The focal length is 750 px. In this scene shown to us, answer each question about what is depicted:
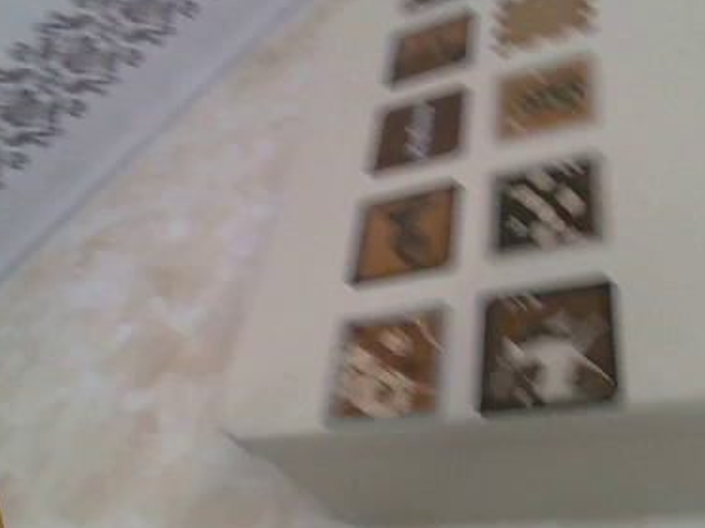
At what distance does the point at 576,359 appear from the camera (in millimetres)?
198

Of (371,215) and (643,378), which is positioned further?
(371,215)

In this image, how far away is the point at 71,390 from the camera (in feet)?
1.43

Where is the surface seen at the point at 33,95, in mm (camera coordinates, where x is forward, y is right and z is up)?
(559, -240, 126)

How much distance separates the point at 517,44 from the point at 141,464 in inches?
10.39

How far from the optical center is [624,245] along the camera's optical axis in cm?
21.2

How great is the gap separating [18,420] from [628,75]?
0.38 metres

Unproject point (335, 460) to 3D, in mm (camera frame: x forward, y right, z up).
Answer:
(241, -5, -63)

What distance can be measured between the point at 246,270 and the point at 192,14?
0.28 metres

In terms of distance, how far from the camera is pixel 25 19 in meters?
0.54

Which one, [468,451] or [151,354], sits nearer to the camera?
[468,451]

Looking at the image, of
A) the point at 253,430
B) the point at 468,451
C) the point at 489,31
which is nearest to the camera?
the point at 468,451

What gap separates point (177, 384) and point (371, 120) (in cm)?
18.2

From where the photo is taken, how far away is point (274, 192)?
18.01 inches

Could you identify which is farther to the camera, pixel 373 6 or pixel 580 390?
pixel 373 6

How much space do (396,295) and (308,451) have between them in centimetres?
5.7

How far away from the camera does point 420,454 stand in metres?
0.23

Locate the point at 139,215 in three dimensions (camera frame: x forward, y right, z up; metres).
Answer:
(0.519, -0.147, 0.034)

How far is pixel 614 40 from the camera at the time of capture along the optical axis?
0.870 ft

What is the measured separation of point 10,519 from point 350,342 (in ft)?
0.85

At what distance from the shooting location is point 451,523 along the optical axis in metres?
0.28

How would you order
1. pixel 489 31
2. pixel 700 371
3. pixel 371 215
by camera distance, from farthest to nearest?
pixel 489 31, pixel 371 215, pixel 700 371

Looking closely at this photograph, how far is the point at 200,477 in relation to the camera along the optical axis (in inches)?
13.76
